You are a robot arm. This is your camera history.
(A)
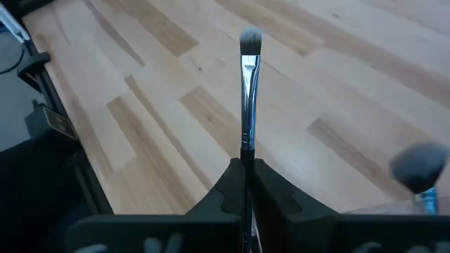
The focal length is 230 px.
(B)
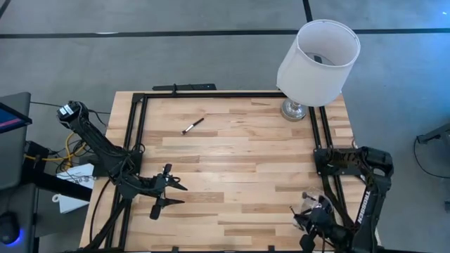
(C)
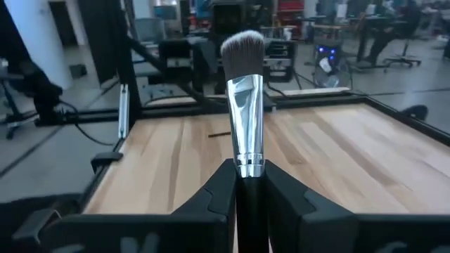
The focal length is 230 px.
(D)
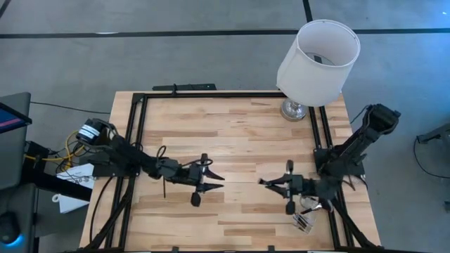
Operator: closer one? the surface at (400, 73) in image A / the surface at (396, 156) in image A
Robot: the surface at (396, 156) in image A
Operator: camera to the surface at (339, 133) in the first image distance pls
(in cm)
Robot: 26.4 cm
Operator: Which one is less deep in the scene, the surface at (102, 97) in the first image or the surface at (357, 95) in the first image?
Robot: the surface at (357, 95) in the first image
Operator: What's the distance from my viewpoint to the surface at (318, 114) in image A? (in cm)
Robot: 28.1 cm
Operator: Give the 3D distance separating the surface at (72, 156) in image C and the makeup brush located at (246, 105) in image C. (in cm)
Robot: 260.0 cm
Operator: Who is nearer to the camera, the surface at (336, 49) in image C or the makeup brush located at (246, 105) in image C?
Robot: the makeup brush located at (246, 105) in image C
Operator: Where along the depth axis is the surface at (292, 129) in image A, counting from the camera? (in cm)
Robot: 27.6 cm
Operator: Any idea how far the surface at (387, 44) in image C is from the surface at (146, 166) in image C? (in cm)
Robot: 524.9 cm
